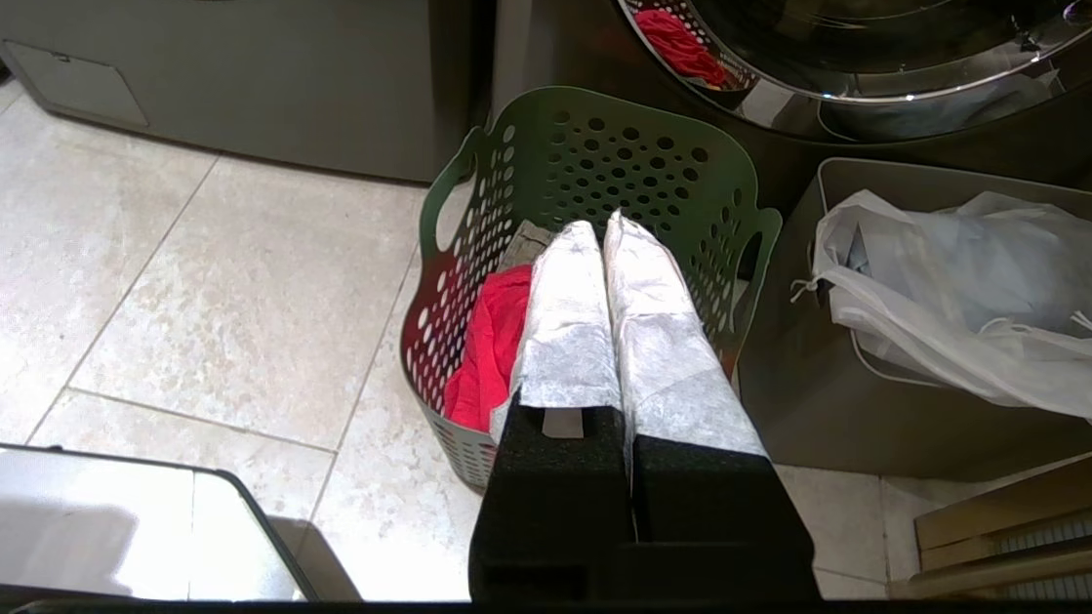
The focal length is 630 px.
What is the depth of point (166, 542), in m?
0.442
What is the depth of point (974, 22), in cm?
56.0
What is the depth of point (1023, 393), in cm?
48.8
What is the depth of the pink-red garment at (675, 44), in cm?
66.1
